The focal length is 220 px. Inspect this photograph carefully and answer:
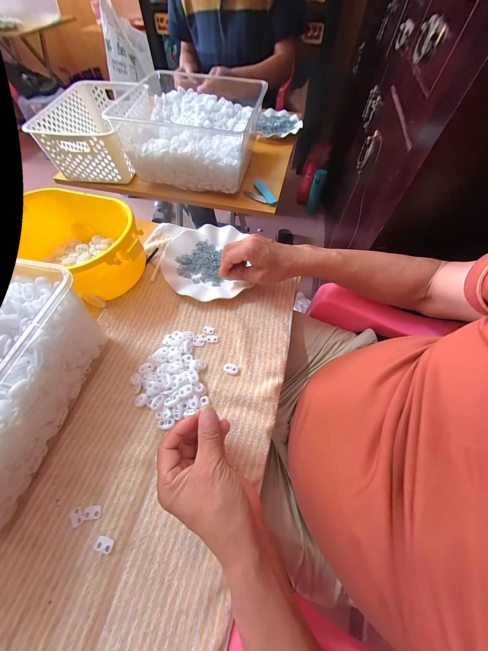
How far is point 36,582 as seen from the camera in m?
0.23

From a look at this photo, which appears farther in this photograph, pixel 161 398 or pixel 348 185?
pixel 348 185

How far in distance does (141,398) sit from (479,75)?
20.73 inches

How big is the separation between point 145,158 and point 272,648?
2.442 feet

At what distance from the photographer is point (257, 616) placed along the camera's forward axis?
0.17 metres

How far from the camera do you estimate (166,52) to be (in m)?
1.20

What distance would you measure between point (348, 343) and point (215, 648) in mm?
400

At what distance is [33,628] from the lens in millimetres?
219

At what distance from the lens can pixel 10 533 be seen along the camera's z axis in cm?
25.3

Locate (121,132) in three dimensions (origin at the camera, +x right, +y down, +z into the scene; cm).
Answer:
(-28.6, -44.8, 52.1)

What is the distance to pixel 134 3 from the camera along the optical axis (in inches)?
61.14

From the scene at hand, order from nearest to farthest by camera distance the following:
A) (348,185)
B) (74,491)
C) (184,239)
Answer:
(74,491) → (184,239) → (348,185)

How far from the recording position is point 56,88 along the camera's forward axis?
55.27 inches

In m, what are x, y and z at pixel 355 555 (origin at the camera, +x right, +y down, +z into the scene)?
(0.102, 0.209, 0.204)

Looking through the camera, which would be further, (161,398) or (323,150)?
(323,150)

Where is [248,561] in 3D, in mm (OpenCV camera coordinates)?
(4, 191, 182)

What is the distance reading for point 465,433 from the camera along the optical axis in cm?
18.0

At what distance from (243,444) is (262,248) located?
0.28 m

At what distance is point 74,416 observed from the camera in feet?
1.03

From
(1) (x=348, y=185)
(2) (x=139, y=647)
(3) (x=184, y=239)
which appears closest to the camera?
(2) (x=139, y=647)

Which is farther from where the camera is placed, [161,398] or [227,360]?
[227,360]

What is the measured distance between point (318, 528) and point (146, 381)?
27.6 cm

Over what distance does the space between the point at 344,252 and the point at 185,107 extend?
59.6 centimetres
